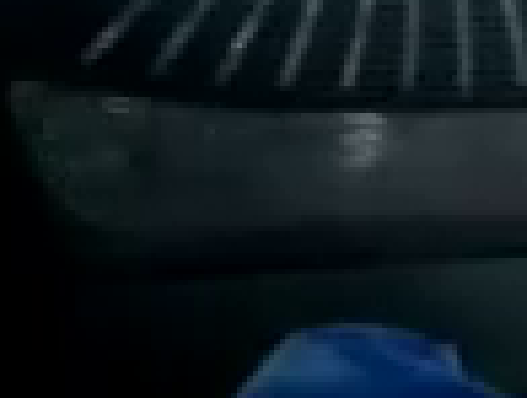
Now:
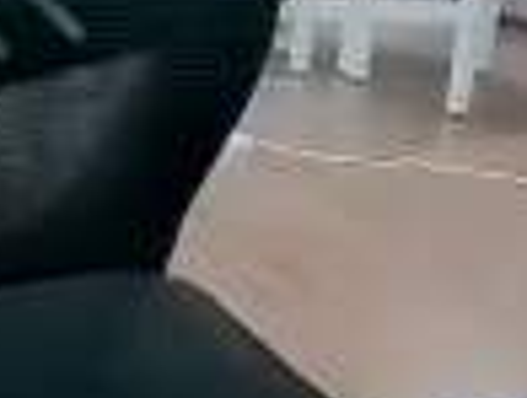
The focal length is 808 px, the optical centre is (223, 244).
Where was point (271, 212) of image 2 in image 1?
out of view
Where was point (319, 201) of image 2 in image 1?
out of view
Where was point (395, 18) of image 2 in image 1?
out of view
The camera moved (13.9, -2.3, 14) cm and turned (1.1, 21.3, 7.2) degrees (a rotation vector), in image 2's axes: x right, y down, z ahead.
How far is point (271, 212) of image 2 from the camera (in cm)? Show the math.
In image 1: out of view, so can't triangulate
Depth: about 178.7 cm
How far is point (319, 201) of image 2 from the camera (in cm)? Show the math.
In image 1: out of view, so can't triangulate
Depth: about 187.2 cm
